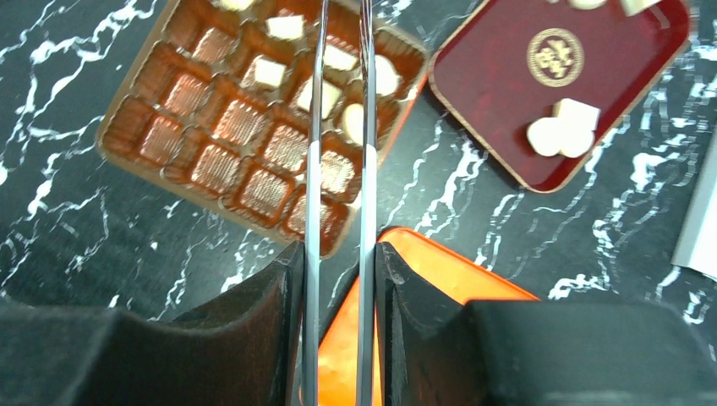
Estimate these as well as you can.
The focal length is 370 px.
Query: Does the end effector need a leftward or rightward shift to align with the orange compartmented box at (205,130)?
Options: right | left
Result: left
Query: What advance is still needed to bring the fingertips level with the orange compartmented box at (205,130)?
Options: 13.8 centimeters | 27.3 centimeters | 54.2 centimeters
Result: 13.8 centimeters
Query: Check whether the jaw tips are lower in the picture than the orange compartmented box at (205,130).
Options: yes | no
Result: yes
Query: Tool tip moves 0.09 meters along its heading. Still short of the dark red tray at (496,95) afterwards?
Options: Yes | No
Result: Yes
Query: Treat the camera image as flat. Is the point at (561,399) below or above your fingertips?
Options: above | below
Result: below
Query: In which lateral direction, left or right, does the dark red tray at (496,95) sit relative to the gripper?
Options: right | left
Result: right
